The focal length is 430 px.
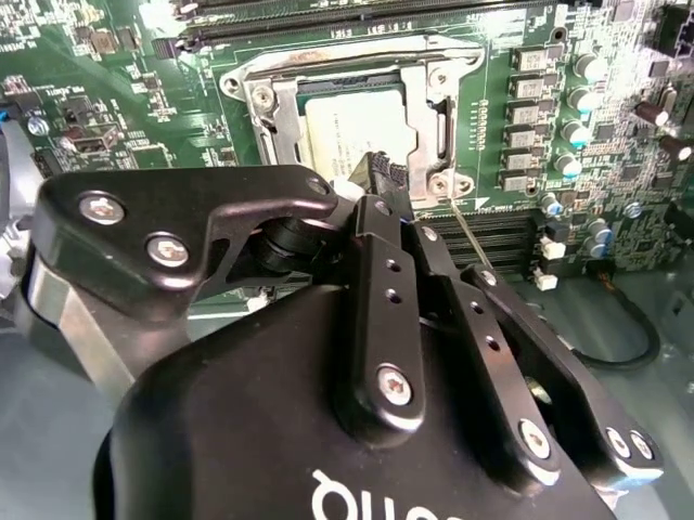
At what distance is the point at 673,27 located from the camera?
15.5 cm

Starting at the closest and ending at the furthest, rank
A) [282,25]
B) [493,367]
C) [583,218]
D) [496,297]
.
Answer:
[493,367] → [496,297] → [282,25] → [583,218]

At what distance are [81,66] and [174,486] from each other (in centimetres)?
17.9

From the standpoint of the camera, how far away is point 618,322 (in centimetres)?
20.9

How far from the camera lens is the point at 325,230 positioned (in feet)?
0.385

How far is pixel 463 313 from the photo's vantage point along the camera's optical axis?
0.097m

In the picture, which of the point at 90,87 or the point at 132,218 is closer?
the point at 132,218

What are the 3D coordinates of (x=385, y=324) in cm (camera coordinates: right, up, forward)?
(0.8, -1.2, 7.9)

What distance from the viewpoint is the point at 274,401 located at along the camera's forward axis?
6.4 centimetres

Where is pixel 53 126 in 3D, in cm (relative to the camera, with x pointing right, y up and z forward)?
(-12.6, 5.7, 18.5)

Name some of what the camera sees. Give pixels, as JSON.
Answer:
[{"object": "thin wire lever", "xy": [467, 231]}]

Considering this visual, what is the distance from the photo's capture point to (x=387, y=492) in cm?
6.0

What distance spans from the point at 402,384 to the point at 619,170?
0.182m

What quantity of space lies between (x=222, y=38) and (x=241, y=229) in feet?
0.331

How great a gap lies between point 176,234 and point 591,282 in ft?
0.745

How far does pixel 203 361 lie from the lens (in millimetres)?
64

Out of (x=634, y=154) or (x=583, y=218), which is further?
(x=583, y=218)

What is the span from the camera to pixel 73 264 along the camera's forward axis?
70 millimetres
